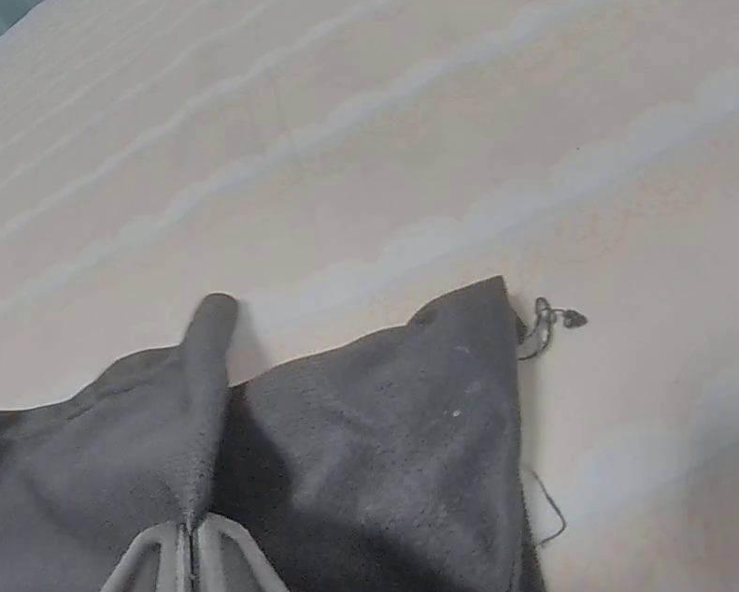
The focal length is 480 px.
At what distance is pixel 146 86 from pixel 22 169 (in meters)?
0.132

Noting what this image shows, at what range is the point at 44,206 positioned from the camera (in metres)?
0.255

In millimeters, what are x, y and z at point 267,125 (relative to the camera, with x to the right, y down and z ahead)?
(-43, -77, 212)

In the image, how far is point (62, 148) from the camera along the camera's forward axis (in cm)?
29.7

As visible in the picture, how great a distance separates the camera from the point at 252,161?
0.658 ft

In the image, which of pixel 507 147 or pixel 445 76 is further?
pixel 445 76

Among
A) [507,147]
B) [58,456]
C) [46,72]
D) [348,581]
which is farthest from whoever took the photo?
[46,72]

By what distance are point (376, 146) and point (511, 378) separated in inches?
4.22

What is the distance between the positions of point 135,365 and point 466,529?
4.27 inches

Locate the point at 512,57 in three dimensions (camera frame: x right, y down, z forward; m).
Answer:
(0.060, -0.089, 0.183)

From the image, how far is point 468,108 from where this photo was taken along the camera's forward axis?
177 millimetres

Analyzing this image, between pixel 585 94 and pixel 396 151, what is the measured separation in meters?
0.069

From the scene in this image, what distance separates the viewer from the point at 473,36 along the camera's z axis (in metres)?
0.197

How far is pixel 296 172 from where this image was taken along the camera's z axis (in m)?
0.188

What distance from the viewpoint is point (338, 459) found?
10.7cm

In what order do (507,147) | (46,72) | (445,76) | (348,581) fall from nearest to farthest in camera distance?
(348,581) < (507,147) < (445,76) < (46,72)

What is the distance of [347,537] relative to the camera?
10.1 centimetres

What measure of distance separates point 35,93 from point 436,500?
0.562 meters

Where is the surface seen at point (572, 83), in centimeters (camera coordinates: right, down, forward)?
(7.5, -7.1, 16.7)

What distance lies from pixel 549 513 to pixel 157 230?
0.179 m

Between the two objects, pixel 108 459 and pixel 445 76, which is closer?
pixel 108 459

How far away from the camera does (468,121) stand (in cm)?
17.4

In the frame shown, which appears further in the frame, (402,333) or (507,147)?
(507,147)
